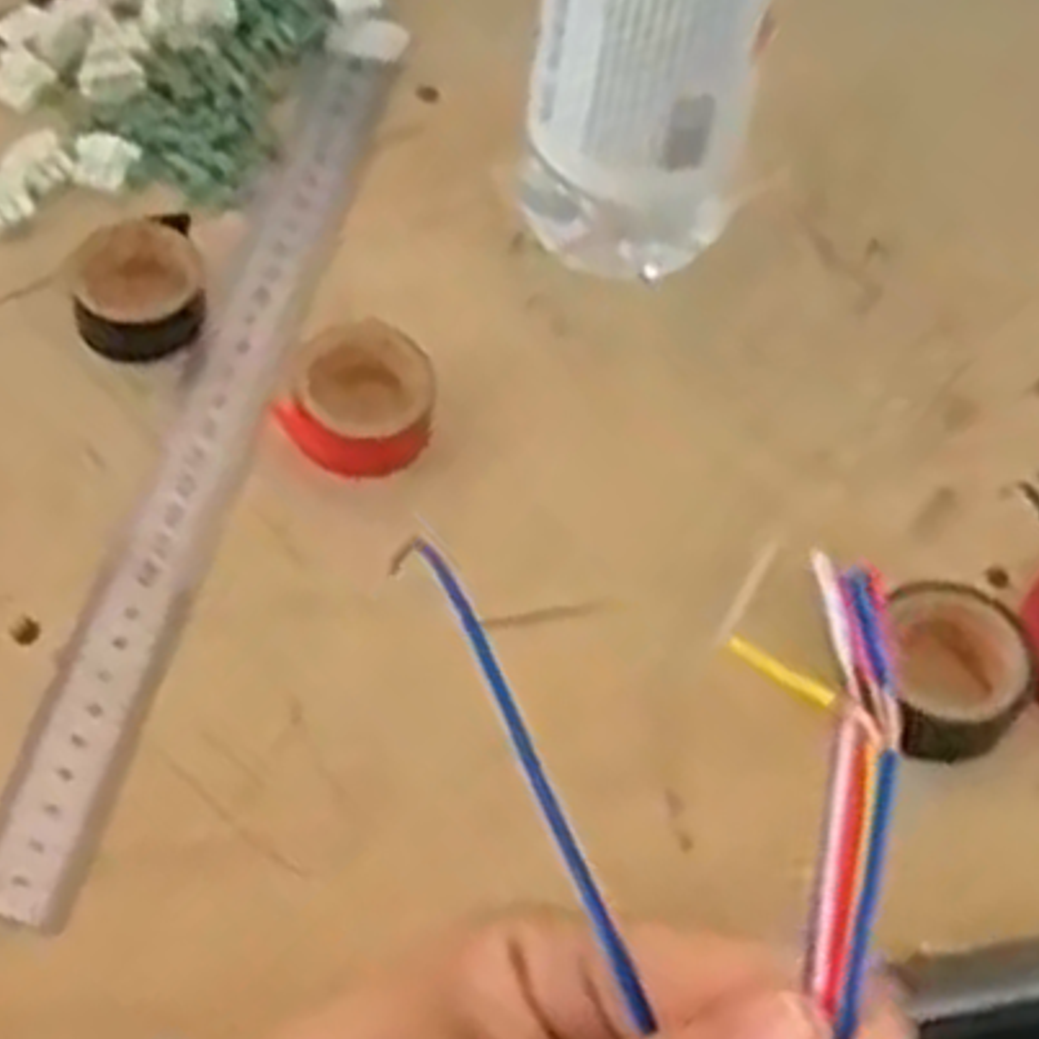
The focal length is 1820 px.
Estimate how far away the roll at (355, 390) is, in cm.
48.2
